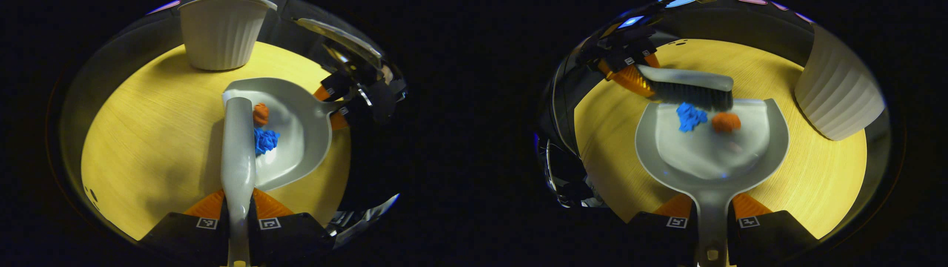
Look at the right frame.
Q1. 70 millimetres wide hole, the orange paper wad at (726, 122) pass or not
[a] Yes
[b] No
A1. [a]

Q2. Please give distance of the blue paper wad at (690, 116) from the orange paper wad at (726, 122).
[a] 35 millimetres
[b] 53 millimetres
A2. [b]

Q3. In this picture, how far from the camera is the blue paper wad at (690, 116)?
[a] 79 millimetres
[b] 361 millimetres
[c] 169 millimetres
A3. [c]

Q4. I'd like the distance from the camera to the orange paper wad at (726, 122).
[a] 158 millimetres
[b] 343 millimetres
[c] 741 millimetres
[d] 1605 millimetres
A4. [a]

